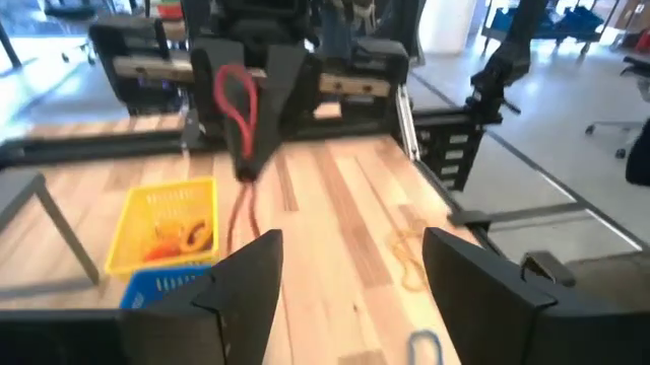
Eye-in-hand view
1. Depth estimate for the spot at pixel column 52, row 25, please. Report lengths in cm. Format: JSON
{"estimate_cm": 366.6}
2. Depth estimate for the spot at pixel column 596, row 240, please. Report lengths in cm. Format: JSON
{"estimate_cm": 165.7}
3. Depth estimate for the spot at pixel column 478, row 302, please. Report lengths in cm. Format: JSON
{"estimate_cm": 7.5}
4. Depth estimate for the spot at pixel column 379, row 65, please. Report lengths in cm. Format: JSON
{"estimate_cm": 20.4}
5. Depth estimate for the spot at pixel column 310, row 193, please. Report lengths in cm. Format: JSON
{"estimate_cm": 53.9}
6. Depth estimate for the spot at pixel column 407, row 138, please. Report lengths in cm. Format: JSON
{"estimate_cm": 64.1}
